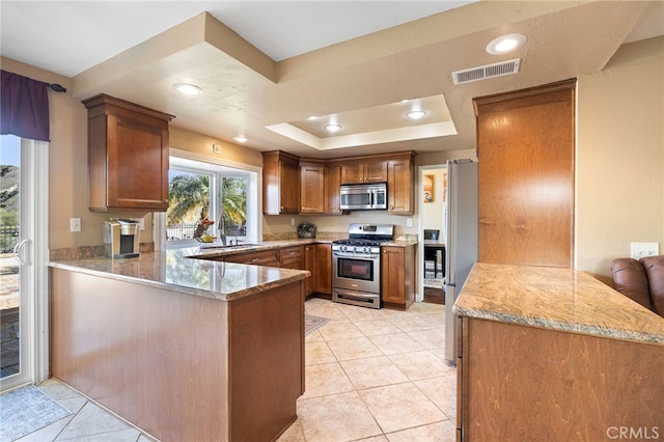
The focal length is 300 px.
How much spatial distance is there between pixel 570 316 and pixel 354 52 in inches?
68.2

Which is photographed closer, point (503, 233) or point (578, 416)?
point (578, 416)

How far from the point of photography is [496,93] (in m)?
2.24

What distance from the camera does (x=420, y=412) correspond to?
1.92m

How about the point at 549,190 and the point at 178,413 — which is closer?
the point at 178,413

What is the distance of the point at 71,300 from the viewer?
215 cm

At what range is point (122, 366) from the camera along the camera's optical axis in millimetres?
1813

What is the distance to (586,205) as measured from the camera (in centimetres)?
196

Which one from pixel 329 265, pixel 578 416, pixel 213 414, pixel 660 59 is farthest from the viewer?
pixel 329 265

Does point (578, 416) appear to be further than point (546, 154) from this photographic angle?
No

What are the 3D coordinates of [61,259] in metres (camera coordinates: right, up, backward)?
(-2.11, -0.30, -2.33)

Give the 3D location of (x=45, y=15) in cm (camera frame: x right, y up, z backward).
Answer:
(-163, 117, -169)

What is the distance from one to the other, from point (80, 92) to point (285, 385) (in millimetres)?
2655

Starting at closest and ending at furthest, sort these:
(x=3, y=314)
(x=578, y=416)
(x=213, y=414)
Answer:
(x=578, y=416), (x=213, y=414), (x=3, y=314)

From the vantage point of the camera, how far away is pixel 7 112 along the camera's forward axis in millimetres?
2039

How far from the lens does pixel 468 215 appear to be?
93.6 inches

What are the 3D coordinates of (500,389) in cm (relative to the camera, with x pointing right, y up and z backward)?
(65, -65, -114)

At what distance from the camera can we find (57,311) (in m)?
2.27

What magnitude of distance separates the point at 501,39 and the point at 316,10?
1.00 m

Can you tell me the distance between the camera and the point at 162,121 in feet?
9.20

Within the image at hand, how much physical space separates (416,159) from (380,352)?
292 centimetres

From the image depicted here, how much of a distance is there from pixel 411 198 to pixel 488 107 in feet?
7.13

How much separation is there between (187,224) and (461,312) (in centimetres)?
355
